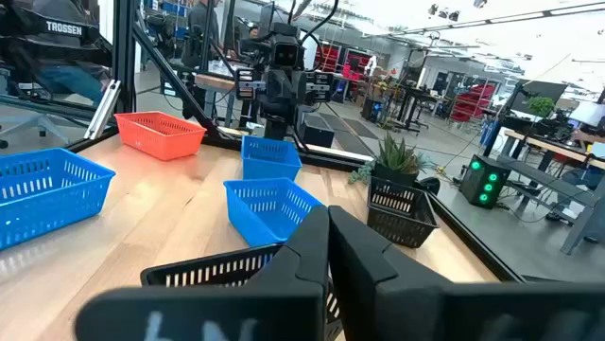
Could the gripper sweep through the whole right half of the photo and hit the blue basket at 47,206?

No.

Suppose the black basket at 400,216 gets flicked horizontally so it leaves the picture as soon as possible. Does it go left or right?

Right.

